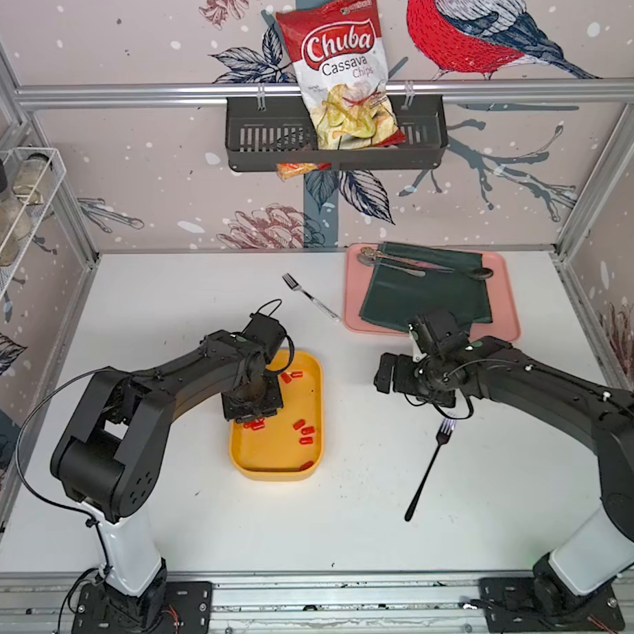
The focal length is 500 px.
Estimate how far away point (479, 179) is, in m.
1.16
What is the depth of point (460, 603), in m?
0.77
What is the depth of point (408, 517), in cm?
83.5
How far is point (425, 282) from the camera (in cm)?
116.7
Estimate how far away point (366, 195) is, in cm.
118.4
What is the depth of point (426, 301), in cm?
113.7
